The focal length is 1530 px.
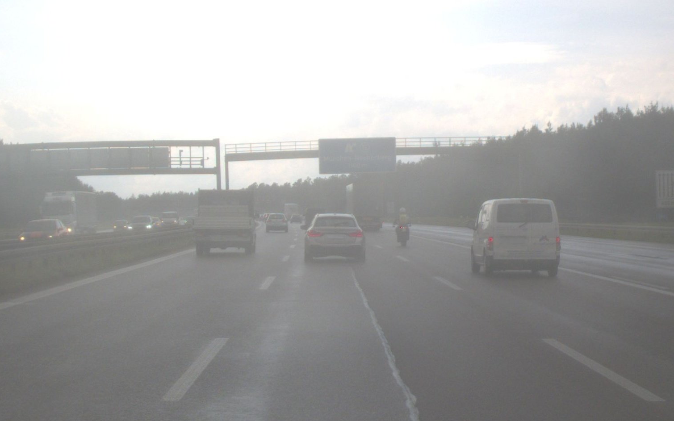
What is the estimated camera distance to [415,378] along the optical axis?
13999 mm

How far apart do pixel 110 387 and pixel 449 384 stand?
304 centimetres

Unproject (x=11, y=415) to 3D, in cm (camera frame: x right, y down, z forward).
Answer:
(-248, 156, 1168)

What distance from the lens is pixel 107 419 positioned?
37.4 ft

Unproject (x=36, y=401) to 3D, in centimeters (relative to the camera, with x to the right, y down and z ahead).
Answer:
(-243, 153, 1237)

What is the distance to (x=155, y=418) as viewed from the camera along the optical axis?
11.4 metres

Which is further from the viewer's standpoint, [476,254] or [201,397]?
[476,254]

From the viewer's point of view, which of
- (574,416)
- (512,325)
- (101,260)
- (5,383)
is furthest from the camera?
(101,260)

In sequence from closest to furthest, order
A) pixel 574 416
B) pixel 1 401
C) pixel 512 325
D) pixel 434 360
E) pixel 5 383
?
pixel 574 416 < pixel 1 401 < pixel 5 383 < pixel 434 360 < pixel 512 325

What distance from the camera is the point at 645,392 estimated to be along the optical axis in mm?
13073

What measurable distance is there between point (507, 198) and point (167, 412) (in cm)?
2276

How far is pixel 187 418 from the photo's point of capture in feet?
37.1

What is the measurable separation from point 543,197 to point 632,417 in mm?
22625

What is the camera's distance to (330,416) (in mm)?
11371

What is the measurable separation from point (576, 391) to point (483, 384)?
1.00 m

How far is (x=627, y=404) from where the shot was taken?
1213cm

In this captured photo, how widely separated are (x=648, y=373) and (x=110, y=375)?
509 centimetres

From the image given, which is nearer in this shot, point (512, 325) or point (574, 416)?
point (574, 416)

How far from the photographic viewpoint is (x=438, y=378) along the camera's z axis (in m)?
13.9

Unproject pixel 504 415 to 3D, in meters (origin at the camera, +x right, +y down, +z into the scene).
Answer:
(1.26, 1.53, 11.49)

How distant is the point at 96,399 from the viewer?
40.7ft

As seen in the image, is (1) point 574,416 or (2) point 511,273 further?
(2) point 511,273

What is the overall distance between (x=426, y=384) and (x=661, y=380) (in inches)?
87.5
